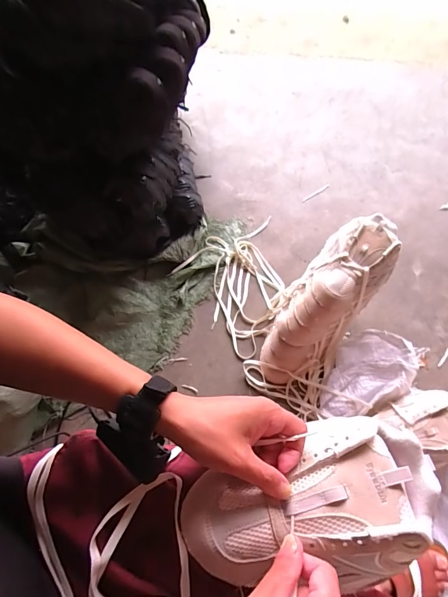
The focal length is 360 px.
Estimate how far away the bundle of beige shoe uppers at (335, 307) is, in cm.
77.8
